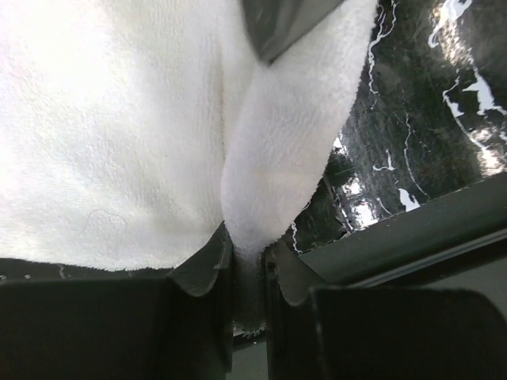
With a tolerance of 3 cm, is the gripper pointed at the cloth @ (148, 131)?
No.
